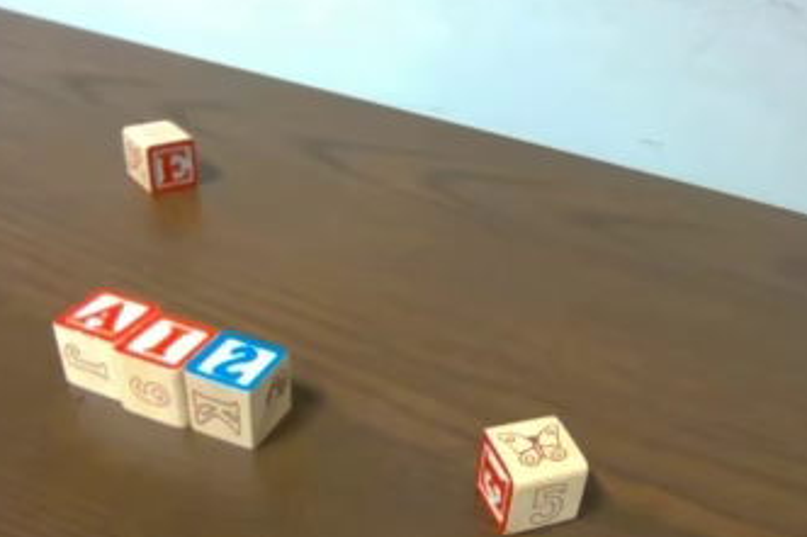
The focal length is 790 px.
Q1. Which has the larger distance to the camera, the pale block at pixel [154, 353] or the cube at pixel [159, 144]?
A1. cube

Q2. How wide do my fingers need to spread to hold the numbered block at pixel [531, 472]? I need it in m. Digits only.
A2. 0.043

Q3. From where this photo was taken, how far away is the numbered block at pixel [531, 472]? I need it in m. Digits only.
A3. 0.278

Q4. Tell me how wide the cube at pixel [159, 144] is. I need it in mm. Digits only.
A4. 38

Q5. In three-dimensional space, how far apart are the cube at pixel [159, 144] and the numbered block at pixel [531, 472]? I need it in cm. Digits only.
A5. 31.0

